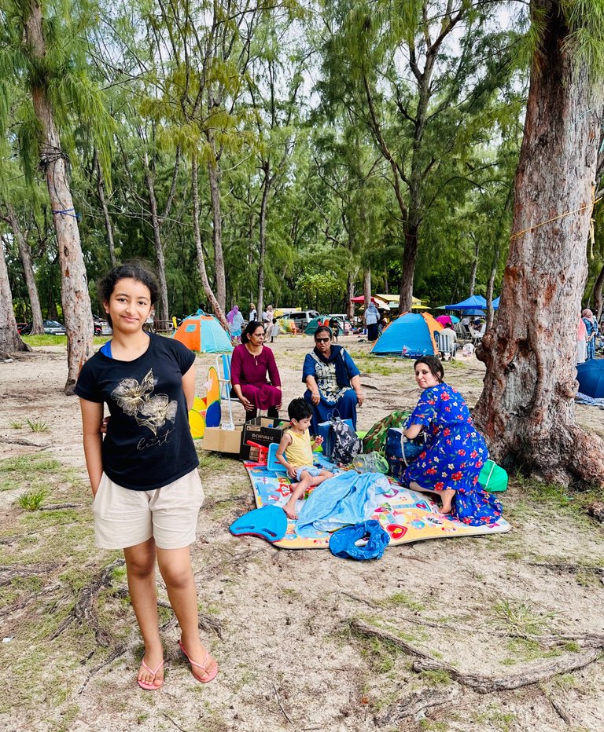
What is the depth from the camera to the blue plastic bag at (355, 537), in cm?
285.9
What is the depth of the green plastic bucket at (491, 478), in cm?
364.3
